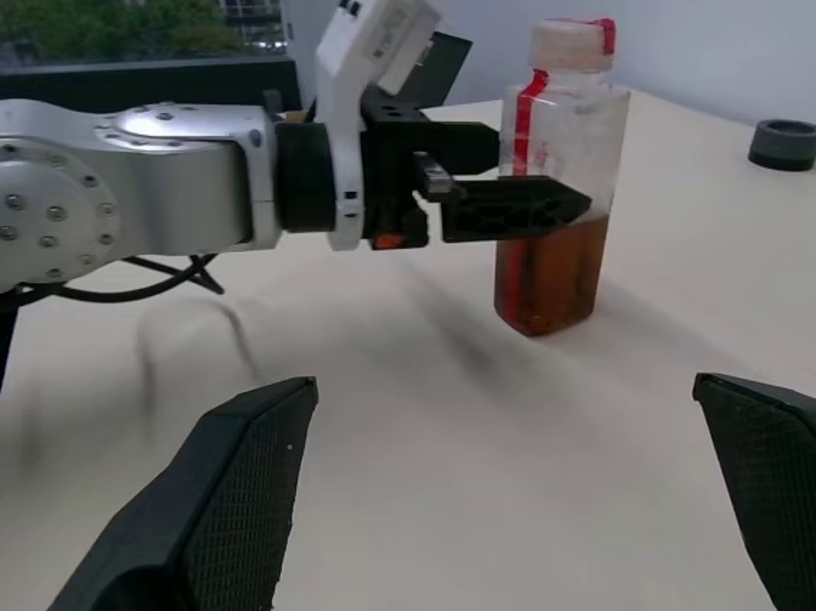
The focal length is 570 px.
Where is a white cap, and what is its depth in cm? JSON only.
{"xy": [564, 43], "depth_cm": 25.1}
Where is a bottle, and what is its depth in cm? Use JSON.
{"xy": [564, 119], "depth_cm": 25.6}
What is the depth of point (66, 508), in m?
0.238
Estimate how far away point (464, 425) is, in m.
0.272
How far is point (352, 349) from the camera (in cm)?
32.2
